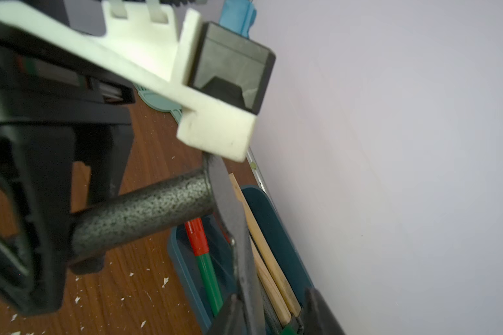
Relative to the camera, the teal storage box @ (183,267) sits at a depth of 349 mm.
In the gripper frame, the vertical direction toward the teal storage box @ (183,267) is down.
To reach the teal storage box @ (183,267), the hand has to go left.
